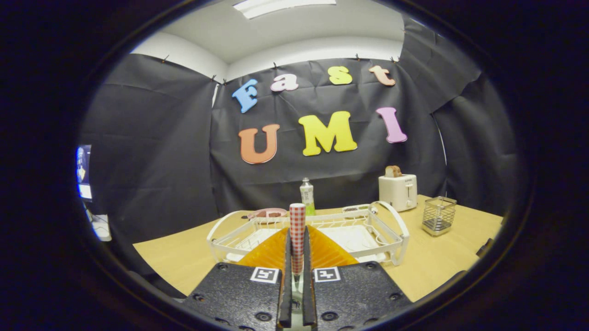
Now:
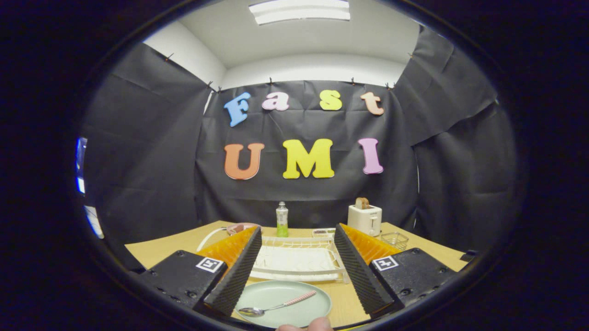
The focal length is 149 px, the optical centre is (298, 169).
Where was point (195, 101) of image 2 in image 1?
[201, 95]
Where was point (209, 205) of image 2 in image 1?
[228, 195]
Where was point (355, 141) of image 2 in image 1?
[373, 111]
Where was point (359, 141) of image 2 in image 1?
[377, 111]
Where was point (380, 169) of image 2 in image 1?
[404, 137]
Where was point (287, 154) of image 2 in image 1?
[305, 130]
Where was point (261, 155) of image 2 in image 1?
[277, 135]
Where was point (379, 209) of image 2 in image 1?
[413, 176]
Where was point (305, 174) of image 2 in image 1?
[327, 149]
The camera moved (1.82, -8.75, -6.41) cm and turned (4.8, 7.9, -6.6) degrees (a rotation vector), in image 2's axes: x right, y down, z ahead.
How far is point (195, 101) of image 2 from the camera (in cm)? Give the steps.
Same point in image 1: (201, 95)
Lens distortion: too large to triangulate
Estimated depth ≈ 93.7 cm
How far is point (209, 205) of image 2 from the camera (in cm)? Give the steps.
Same point in image 1: (228, 195)
Lens distortion: too large to triangulate
Estimated depth ≈ 94.9 cm
